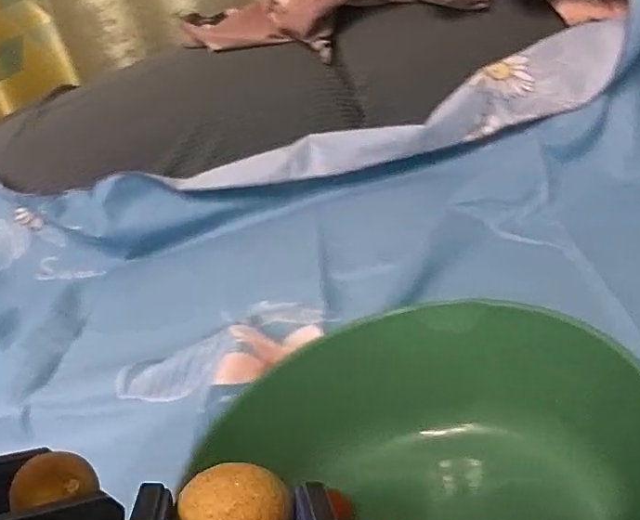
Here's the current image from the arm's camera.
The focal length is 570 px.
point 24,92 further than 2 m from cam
no

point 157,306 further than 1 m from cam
no

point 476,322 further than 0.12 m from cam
yes

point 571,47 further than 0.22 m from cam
yes

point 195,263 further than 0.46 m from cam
yes

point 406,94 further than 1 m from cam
no

